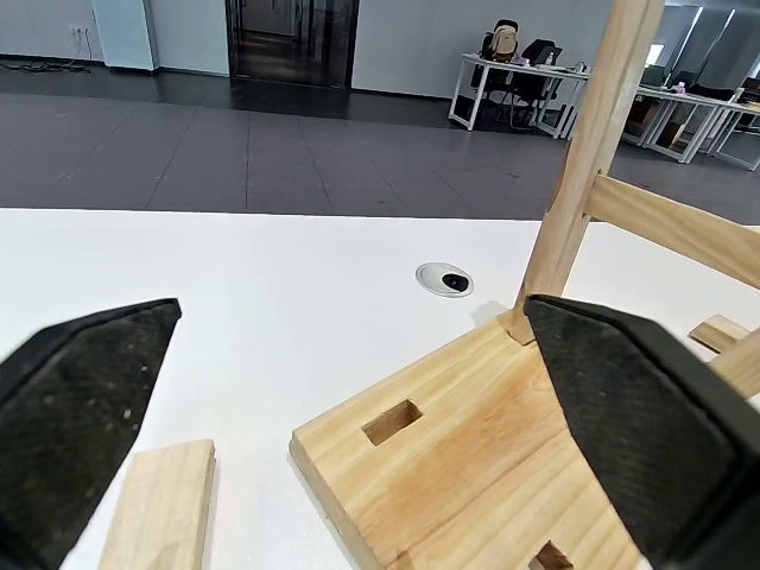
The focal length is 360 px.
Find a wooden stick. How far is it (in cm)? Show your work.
Location: (157, 533)
Edge pixels: (118, 500), (207, 512)
Apparent size = sqrt((207 - 118)**2 + (512 - 500)**2) = 90 px
Physical size ~ 3.8 cm
Distance = focal length * physical size / apparent size = 360 * 3.8 / 90 = 15.2 cm
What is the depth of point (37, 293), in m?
0.288
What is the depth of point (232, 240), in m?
0.391
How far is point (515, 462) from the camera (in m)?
0.198
